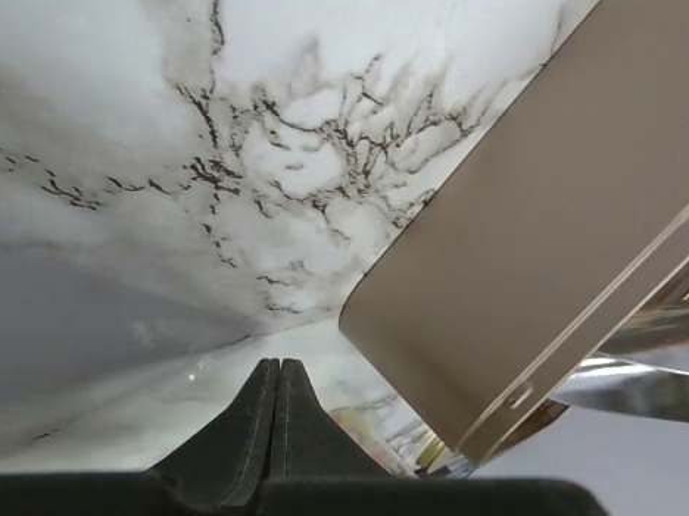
<question>Give the depth of the spot at pixel (203,6) relative to the camera. Round it.</question>
<answer>3in</answer>
<question>Judging from the image, how far is the spot at pixel (203,6) from the spot at pixel (252,305)? Round it.</question>
<answer>3in</answer>
<question>How far away does the spot at pixel (321,387) sit from the point where this was shot? Round it.</question>
<answer>8in</answer>
<question>Compared with the spot at pixel (265,215), is the spot at pixel (252,305) closer to the camera?</question>
<answer>No</answer>
<question>which one closer to camera, the spot at pixel (208,181) or the spot at pixel (22,122)?</question>
<answer>The spot at pixel (22,122)</answer>
<question>I'd like the distance from the camera to the spot at pixel (387,13). Round it.</question>
<answer>4in</answer>
